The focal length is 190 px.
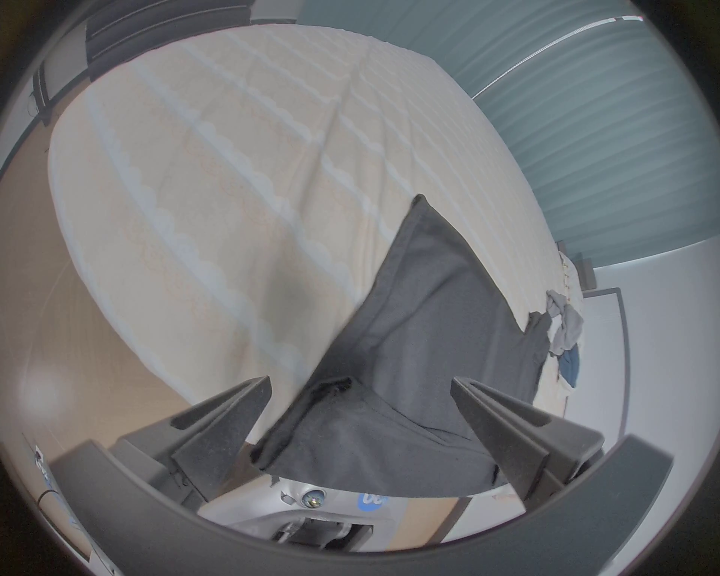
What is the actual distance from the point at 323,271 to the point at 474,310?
215mm

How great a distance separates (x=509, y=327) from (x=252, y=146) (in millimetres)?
453

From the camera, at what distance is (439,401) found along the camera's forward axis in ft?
0.62

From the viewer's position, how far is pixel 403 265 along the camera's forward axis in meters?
0.19

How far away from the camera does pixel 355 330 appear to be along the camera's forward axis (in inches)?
6.01

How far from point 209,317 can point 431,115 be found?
1.688 ft

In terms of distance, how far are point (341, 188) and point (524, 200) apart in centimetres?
85.9

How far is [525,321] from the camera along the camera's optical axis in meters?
0.37

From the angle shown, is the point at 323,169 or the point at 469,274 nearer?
the point at 323,169

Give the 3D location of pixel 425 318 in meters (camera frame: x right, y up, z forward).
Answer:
(0.070, -0.032, 0.195)

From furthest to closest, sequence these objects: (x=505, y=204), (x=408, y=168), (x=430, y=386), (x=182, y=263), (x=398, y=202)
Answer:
(x=505, y=204), (x=408, y=168), (x=398, y=202), (x=430, y=386), (x=182, y=263)

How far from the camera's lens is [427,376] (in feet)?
0.61

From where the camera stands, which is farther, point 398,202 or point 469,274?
point 469,274

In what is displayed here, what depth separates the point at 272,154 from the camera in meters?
0.14

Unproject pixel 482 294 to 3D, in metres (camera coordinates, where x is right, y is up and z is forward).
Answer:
(0.186, -0.010, 0.261)

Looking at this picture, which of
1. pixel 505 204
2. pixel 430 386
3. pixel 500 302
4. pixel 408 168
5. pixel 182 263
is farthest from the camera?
pixel 505 204

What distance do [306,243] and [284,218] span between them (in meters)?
0.03

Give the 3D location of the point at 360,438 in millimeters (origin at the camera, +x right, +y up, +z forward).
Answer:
(1, -127, 139)

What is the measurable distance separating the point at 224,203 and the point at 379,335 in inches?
6.38

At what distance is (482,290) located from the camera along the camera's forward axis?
26.2 cm

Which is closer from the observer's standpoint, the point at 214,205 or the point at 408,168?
the point at 214,205

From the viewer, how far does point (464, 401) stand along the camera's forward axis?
0.252ft

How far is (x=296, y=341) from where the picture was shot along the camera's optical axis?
135mm
